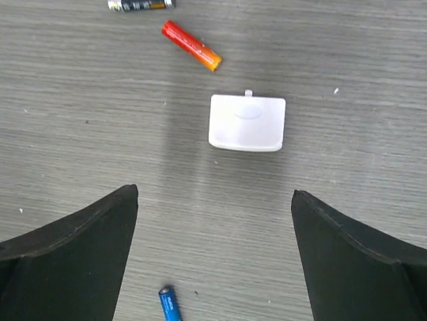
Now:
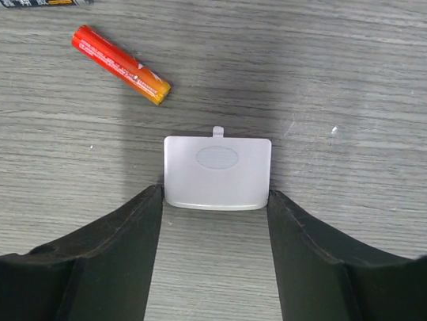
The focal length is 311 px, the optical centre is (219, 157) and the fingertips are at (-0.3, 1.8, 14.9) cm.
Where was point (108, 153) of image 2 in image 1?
[176, 108]
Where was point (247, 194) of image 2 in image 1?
[268, 138]
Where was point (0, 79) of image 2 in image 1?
[111, 57]
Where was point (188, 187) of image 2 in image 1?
[226, 132]
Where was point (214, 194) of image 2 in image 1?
[244, 138]
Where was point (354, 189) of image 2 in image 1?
[353, 137]
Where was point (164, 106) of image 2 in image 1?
[217, 74]
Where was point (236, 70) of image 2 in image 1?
[266, 49]
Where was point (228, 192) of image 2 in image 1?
[254, 137]
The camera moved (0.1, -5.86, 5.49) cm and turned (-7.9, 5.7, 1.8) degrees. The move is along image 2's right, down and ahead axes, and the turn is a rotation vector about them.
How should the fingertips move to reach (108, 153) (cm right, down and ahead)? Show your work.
Same point in image 1: (176, 108)
Lens distortion: small
Without the rotation = (176, 108) rotated by (7.9, -5.7, -1.8) degrees = (140, 63)
Parallax in y = 63 - 153 = -90 px
Pixels from centre = 63 - 157 = -94 px
Depth = (focal length * move down - pixels from centre * move ahead) / parallax = (311 * (-5.86) - (-94) * 5.49) / (-90) = (-1822.46 - (-516.06)) / (-90) = -1306.4 / (-90) = 14.5 cm
Right of the camera = (x - centre x) * depth / focal length = (108 - 219) * 14.5 / 311 = -5.2 cm
Down from the camera = (y - centre y) * depth / focal length = (153 - 157) * 14.5 / 311 = -0.2 cm
Offset = (right, down, depth) - fingertips = (-5.2, -0.2, 14.5) - (-0.3, 1.8, 14.9) = (-4.9, -2.0, -0.4) cm
Would closing now pinch that exact spot? maybe
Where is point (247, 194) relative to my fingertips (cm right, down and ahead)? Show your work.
Same point in image 1: (268, 138)
Lens distortion: small
Without the rotation = (268, 138) rotated by (7.9, -5.7, -1.8) degrees = (236, 94)
Parallax in y = 94 - 194 = -100 px
Pixels from centre = 94 - 157 = -63 px
Depth = (focal length * move down - pixels from centre * move ahead) / parallax = (311 * (-5.86) - (-63) * 5.49) / (-100) = (-1822.46 - (-345.87)) / (-100) = -1476.59 / (-100) = 14.8 cm
Right of the camera = (x - centre x) * depth / focal length = (247 - 219) * 14.8 / 311 = 1.3 cm
Down from the camera = (y - centre y) * depth / focal length = (194 - 157) * 14.8 / 311 = 1.8 cm
Offset = (right, down, depth) - fingertips = (1.3, 1.8, 14.8) - (-0.3, 1.8, 14.9) = (1.6, 0.0, -0.1) cm
Would closing now pinch that exact spot? yes
